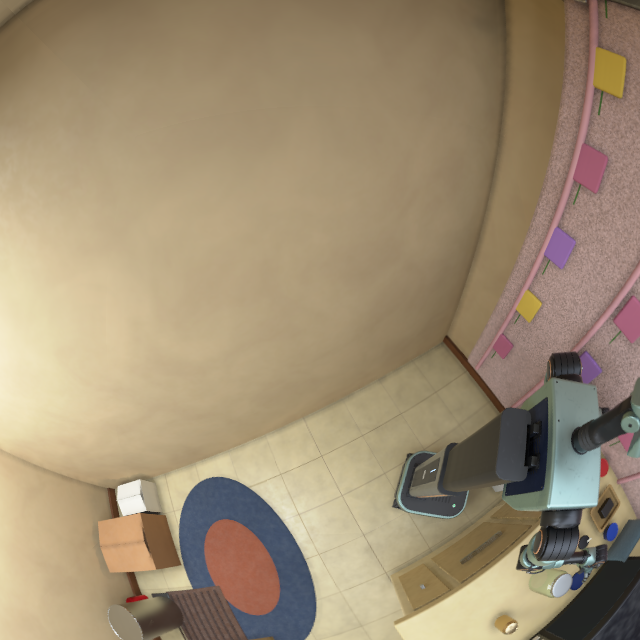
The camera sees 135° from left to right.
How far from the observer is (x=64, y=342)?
2.319 feet

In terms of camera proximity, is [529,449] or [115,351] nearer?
[529,449]

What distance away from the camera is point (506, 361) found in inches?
52.47

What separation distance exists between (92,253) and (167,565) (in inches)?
84.62

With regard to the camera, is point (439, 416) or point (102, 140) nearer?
point (102, 140)

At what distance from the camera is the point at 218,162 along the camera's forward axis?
2.023 ft

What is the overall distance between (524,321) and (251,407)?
162.8cm

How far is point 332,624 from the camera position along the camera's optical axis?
1.008 meters

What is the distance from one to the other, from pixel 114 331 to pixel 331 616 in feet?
7.069

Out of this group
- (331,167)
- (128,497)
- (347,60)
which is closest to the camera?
(347,60)

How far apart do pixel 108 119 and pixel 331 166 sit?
66.7 cm

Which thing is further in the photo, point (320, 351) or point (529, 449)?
point (320, 351)

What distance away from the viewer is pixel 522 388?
49.35 inches

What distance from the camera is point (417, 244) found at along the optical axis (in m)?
1.207

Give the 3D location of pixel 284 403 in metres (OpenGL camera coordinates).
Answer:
(-0.236, -0.556, -1.747)

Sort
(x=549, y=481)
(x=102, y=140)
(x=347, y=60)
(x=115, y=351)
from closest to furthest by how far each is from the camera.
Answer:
(x=549, y=481)
(x=102, y=140)
(x=347, y=60)
(x=115, y=351)

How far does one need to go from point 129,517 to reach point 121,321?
1737 mm

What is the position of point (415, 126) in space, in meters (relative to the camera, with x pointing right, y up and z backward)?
(0.338, 0.684, -0.753)

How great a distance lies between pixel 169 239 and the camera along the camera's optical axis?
703mm

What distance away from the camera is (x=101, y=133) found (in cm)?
40.0

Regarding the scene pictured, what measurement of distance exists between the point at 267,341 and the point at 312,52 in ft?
3.701

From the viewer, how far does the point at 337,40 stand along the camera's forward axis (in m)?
0.462

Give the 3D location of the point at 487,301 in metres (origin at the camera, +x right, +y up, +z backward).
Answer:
(1.109, 0.123, -1.568)
